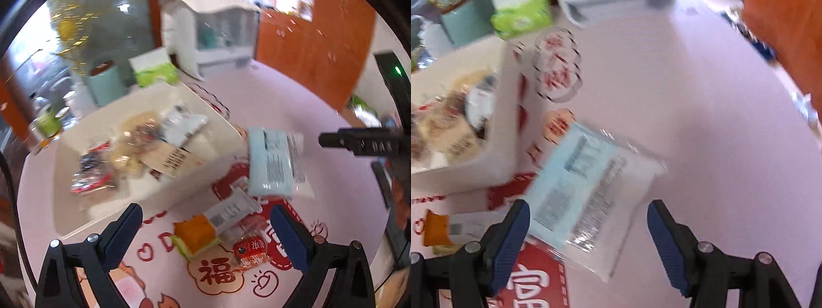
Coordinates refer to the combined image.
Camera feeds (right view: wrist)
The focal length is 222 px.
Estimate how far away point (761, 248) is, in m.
0.180
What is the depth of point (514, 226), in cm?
9.3
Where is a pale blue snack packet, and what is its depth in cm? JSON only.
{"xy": [588, 186], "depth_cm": 22.2}
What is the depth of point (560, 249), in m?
0.202
